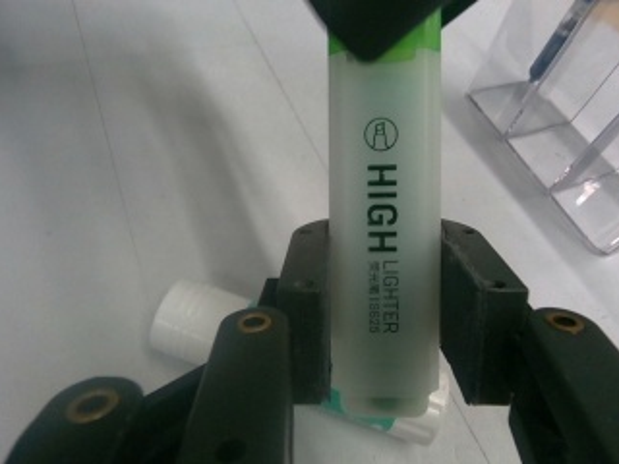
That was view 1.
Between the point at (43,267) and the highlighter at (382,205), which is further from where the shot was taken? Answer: the point at (43,267)
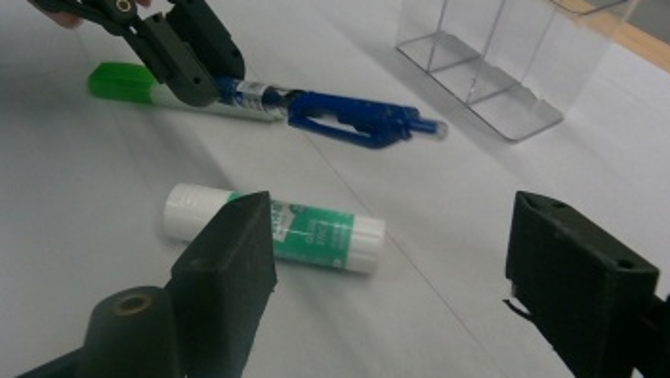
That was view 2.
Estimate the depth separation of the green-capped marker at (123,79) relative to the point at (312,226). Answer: 7.4 centimeters
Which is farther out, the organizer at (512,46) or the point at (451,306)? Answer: the organizer at (512,46)
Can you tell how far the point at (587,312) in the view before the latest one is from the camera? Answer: 17.9 centimeters
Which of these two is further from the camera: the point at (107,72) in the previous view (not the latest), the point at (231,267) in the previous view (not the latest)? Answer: the point at (107,72) in the previous view (not the latest)
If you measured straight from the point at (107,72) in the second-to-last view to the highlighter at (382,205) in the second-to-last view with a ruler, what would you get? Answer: 20.0 centimeters
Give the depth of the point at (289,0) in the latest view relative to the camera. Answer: 36.1 centimeters
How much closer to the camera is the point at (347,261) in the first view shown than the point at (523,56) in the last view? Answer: 14.3 centimeters
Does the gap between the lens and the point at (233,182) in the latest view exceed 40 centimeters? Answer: no
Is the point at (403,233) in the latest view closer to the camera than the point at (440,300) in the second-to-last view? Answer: no
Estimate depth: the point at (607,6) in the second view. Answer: 20.0 centimeters
